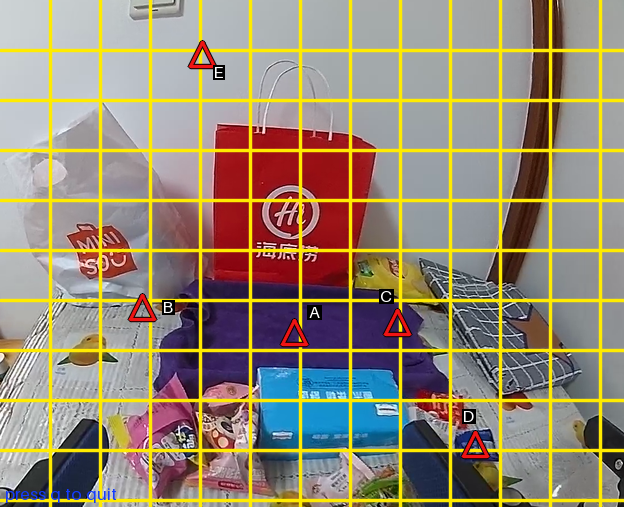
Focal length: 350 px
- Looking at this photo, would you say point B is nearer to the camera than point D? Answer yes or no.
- No
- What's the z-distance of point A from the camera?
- 49.6 centimetres
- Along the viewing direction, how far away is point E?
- 49.6 centimetres
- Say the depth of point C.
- 53.1 centimetres
